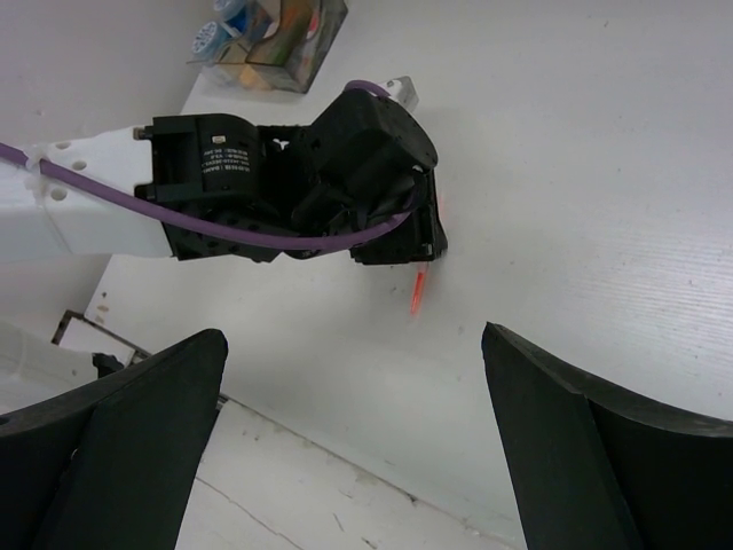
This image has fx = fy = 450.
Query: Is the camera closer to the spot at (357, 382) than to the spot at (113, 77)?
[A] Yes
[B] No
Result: [A] Yes
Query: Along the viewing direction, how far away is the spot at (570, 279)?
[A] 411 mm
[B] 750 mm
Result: [A] 411 mm
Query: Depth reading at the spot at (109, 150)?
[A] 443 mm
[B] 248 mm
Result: [B] 248 mm
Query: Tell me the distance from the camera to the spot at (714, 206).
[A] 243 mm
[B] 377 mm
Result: [B] 377 mm
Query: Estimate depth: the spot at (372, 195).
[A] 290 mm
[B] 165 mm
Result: [A] 290 mm
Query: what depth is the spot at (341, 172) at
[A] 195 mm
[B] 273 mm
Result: [B] 273 mm
